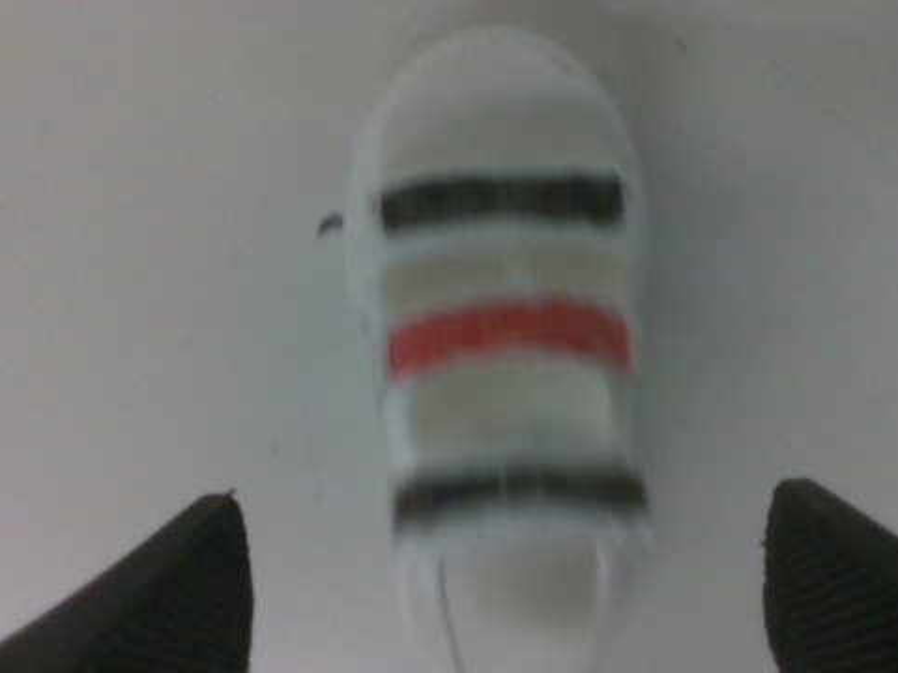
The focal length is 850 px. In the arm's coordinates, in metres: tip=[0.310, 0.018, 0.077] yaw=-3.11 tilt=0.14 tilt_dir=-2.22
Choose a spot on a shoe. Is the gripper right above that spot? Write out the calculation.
Shoe: at (506, 337)
Spot straight below the gripper: (487, 486)
Error right in the picture ≈ 0.005 m
Error up in the picture ≈ 0.024 m
Picture right, in the arm's axes = (cos(yaw), sin(yaw)) = (cos(-3.11), sin(-3.11)) = (-1.000, -0.032)
Picture up, in the arm's axes = (-sin(yaw), cos(yaw)) = (0.032, -1.000)
Move = error right × picture right + error up × picture up = 0.005 × (-1.000, -0.032) + 0.024 × (0.032, -1.000) = (-0.004, -0.024) m
Goal = tip + move = (0.310, 0.018) + (-0.004, -0.024) = (0.306, -0.006) m
Distance to move = √((-0.004)² + (-0.024)²) = 0.024 m
Lined up (within 0.02 m)? 0.024 ≥ 0.02, so no
